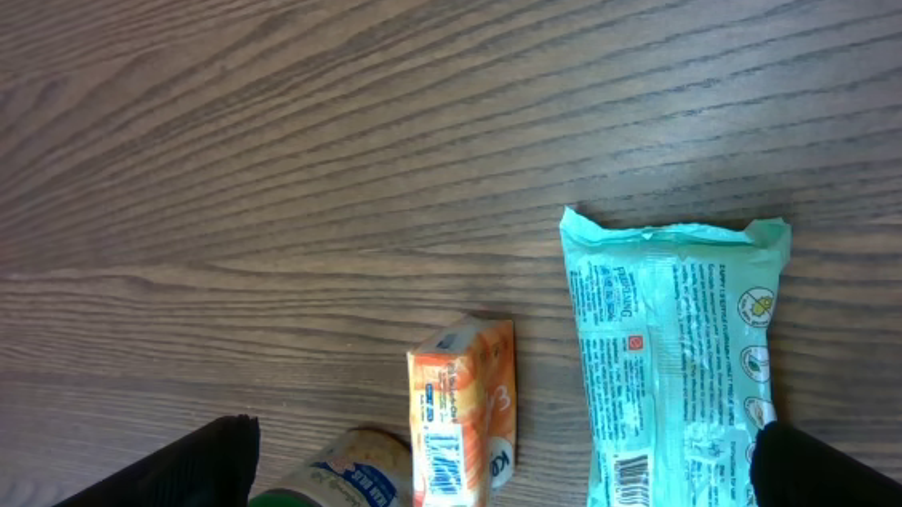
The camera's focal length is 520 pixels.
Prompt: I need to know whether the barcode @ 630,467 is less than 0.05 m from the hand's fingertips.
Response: No

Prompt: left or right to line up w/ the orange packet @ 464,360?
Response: Left

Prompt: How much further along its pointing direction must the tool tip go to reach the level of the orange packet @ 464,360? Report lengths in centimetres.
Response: Approximately 8.2 cm

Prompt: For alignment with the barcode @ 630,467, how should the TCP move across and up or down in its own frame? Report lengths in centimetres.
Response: Right: 4.7 cm and down: 8.4 cm

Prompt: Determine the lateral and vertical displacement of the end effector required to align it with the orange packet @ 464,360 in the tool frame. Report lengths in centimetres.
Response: Left: 1.6 cm and down: 4.1 cm

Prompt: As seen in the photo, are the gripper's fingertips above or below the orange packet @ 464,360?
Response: Below

